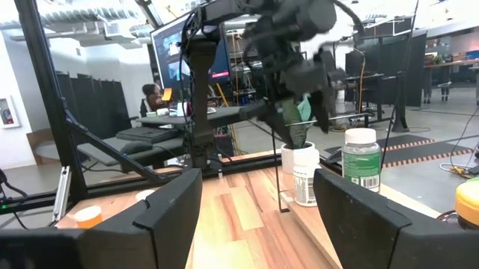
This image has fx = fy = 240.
**Looking at the gripper, is the small white round bottle located at (307, 160) off to its left or its right?**
right

**How far are the gripper fingertips from the green label? I need it in meters. Number only.**
0.339

**Looking down the gripper's axis, how far ahead of the tips is the small white round bottle located at (307, 160)? I need it in meters. Number only.**
0.270

